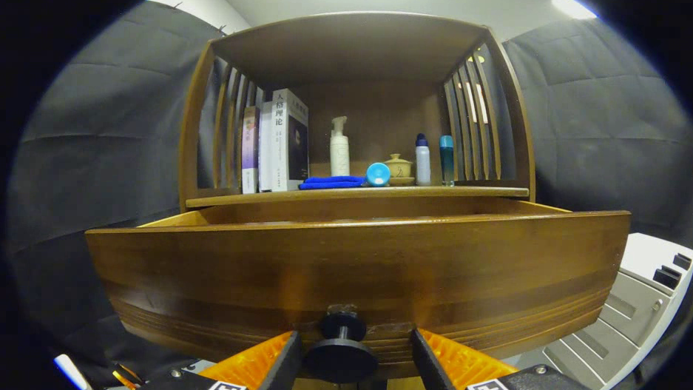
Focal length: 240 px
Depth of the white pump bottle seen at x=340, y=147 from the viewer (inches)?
Somewhere near 21.2 in.
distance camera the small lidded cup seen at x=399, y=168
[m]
Estimated at 0.512 m.
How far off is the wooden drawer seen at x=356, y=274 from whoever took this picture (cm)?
It's roughly 12.3 cm from the lens.
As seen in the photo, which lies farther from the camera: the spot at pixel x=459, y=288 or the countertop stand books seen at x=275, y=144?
The countertop stand books seen at x=275, y=144 lies farther out.
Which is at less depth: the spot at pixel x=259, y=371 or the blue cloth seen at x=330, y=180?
The spot at pixel x=259, y=371 sits closer.
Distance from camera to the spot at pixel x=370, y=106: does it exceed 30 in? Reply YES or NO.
NO
